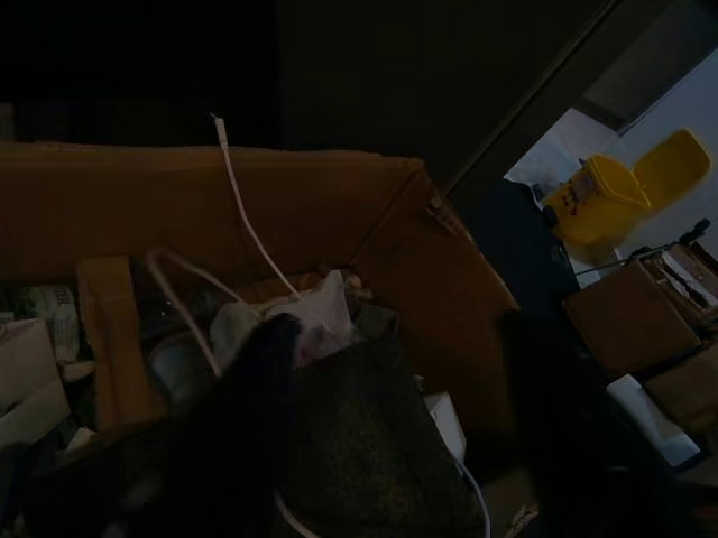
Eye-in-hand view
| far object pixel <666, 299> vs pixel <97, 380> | pixel <666, 299> |
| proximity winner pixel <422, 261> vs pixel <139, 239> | pixel <139, 239> |
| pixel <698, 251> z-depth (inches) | 51.3 |
